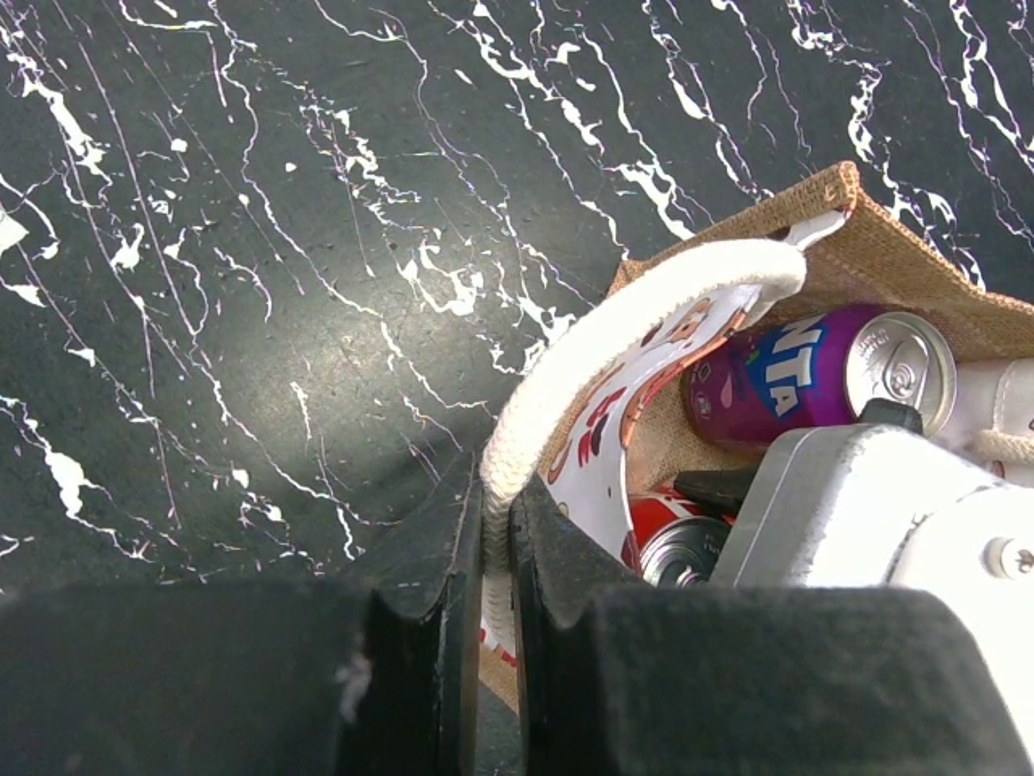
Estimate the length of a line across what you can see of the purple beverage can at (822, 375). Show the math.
Real size ~ 12.2 cm
Edge pixels: (682, 386), (954, 365)
Apparent size = sqrt((954 - 682)**2 + (386 - 365)**2) = 273 px
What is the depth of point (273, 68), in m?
0.300
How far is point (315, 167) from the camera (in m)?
0.302
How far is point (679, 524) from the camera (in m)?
0.216
